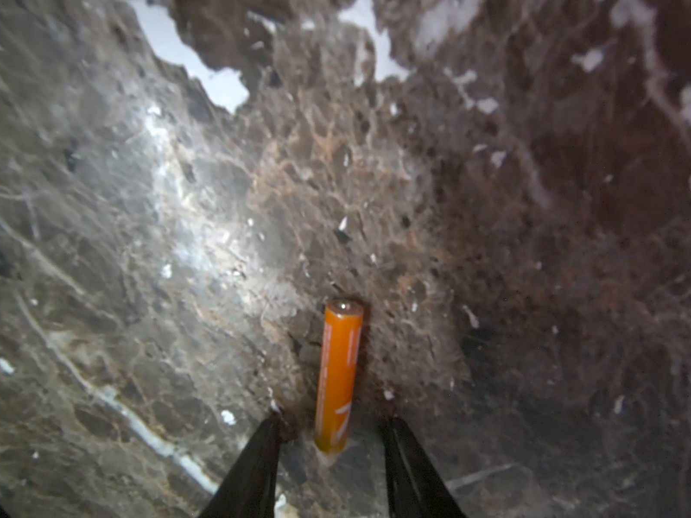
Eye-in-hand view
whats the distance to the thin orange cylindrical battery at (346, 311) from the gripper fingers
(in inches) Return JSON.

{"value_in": 1.7}

